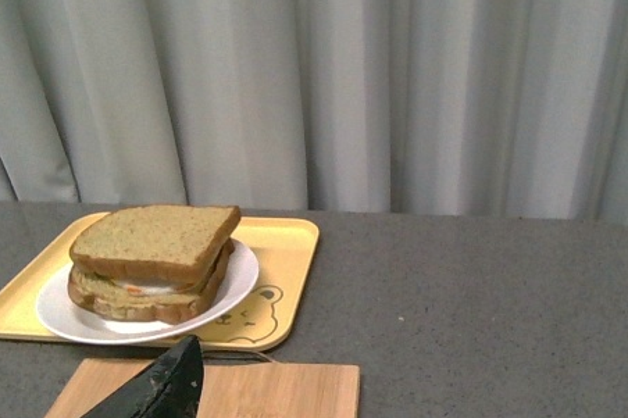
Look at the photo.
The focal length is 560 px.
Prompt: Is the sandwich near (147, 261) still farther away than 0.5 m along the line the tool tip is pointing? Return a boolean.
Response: False

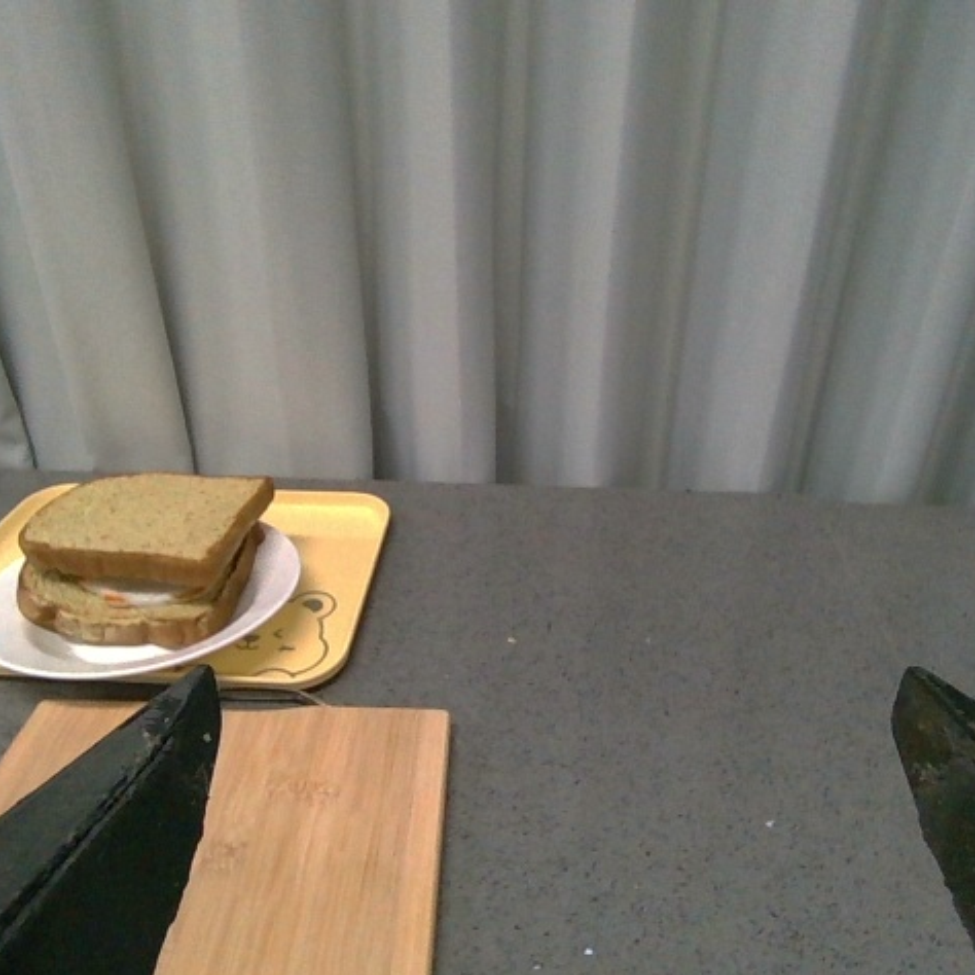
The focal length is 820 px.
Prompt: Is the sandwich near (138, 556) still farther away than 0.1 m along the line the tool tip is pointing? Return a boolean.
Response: True

